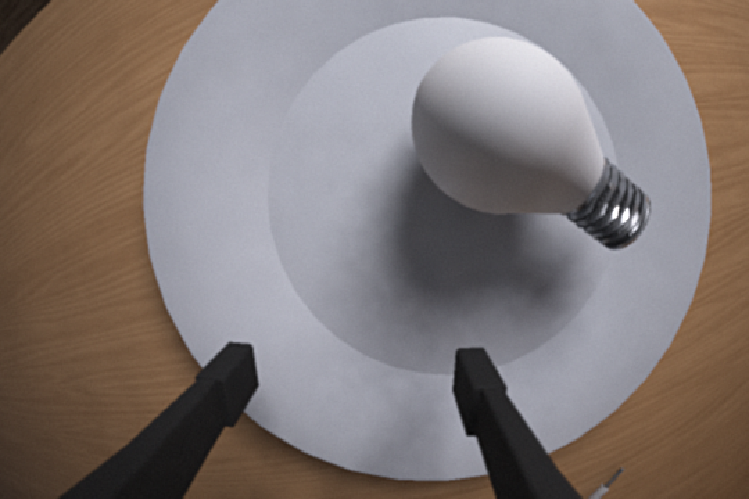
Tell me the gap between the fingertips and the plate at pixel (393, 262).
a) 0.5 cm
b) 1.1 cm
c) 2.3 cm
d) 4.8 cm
d
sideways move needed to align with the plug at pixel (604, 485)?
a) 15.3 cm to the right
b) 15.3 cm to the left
a
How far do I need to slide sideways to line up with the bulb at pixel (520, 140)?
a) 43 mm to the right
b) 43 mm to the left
a
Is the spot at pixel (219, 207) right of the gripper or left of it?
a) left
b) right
a
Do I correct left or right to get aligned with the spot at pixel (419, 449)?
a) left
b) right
b
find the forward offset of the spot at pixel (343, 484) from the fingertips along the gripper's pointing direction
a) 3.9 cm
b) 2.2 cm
a
